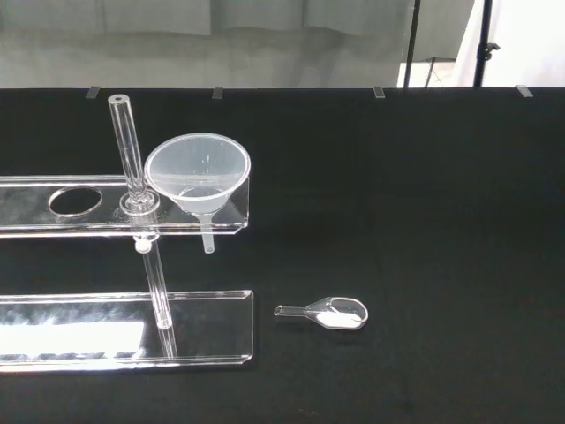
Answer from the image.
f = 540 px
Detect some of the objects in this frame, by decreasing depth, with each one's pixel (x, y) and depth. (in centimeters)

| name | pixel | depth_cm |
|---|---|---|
| clear glass scoop | [334, 313] | 61.5 |
| clear glass tube | [151, 259] | 53.4 |
| clear plastic funnel | [199, 172] | 50.9 |
| clear acrylic rack | [198, 184] | 50.8 |
| clear glass tube | [125, 133] | 44.5 |

